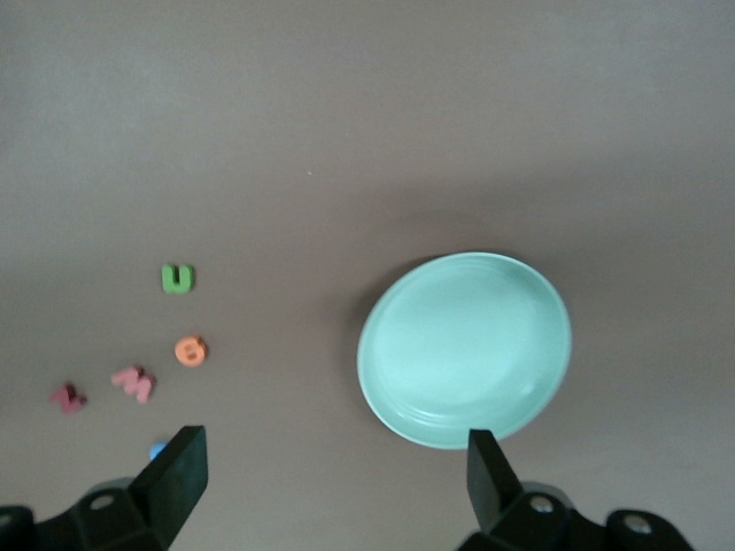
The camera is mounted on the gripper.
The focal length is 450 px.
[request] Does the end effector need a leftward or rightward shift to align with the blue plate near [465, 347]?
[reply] Right
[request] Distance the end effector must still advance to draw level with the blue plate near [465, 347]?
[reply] Roughly 26.0 cm
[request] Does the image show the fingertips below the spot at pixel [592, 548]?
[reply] No
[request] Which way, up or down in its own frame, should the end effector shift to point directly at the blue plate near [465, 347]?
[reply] Down
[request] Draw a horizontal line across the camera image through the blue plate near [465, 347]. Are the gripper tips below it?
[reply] Yes
